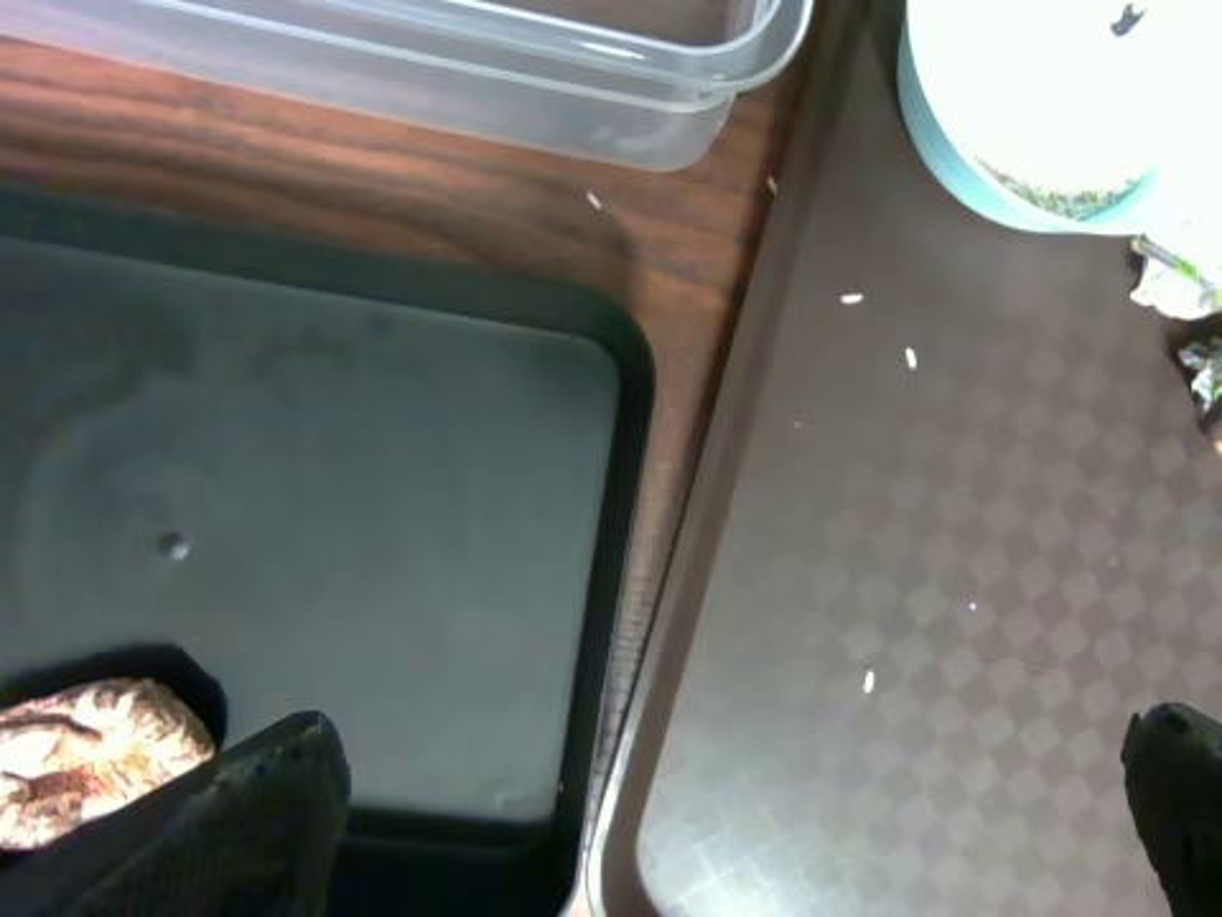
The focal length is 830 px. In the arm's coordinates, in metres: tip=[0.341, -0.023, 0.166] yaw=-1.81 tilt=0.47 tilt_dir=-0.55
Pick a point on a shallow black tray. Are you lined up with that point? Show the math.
Shallow black tray: at (283, 444)
Spot straight below the gripper: (652, 560)
Offset right in the picture: about -0.113 m
Offset up in the picture: about 0.036 m
Picture right, in the arm's axes = (cos(yaw), sin(yaw)) = (cos(-1.81), sin(-1.81)) = (-0.237, -0.972)
Picture up, in the arm's axes = (-sin(yaw), cos(yaw)) = (0.972, -0.237)
Move = offset right * picture right + offset up * picture up = -0.113 * (-0.237, -0.972) + 0.036 * (0.972, -0.237) = (0.062, 0.101) m
Goal = tip + move = (0.341, -0.023) + (0.062, 0.101) = (0.403, 0.078) m
Distance to move = sqrt(0.062^2 + 0.101^2) = 0.119 m
Lined up (within 0.02 m)? 0.119 >= 0.02, so no
